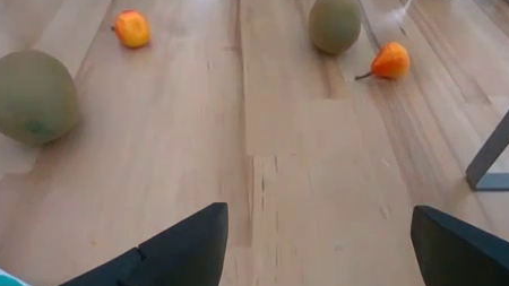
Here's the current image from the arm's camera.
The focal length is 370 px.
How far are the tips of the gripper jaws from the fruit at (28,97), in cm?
21.3 centimetres
